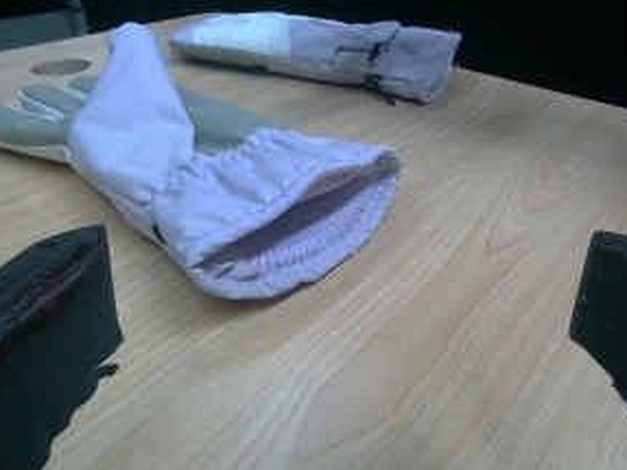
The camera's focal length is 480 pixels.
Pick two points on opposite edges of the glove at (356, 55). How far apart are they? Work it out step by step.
Physical span ≈ 22.6 cm
Endpoints: (189, 25), (449, 72)
Apparent span = √((449 − 189)² + (72 − 25)²) = 264 px
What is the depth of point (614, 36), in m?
0.383
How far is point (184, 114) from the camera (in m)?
0.239
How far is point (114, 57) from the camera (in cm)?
25.8
